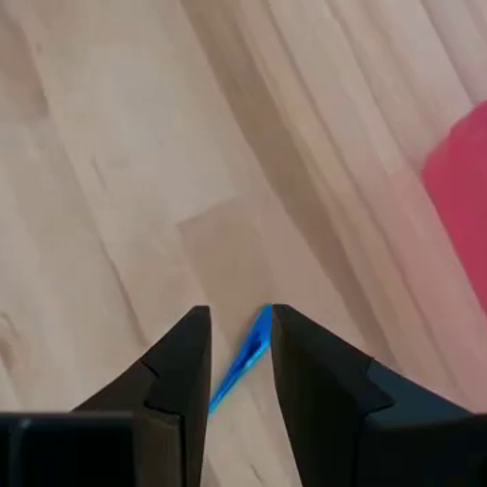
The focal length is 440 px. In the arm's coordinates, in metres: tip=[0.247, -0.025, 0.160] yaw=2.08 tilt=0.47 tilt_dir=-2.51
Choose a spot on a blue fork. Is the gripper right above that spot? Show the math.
Blue fork: at (244, 361)
Where the gripper would land: (239, 303)
Offset right in the picture: about 0.003 m
Offset up in the picture: about -0.036 m
Picture right, in the arm's axes = (cos(yaw), sin(yaw)) = (cos(2.08), sin(2.08)) = (-0.487, 0.873)
Picture up, in the arm's axes = (-sin(yaw), cos(yaw)) = (-0.873, -0.487)
Move = offset right * picture right + offset up * picture up = 0.003 * (-0.487, 0.873) + (-0.036) * (-0.873, -0.487) = (0.030, 0.020) m
New position = tip + move = (0.247, -0.025) + (0.030, 0.020) = (0.277, -0.005) m
Length of the move = sqrt(0.030^2 + 0.020^2) = 0.036 m
Lined up (within 0.02 m)? 0.036 >= 0.02, so no
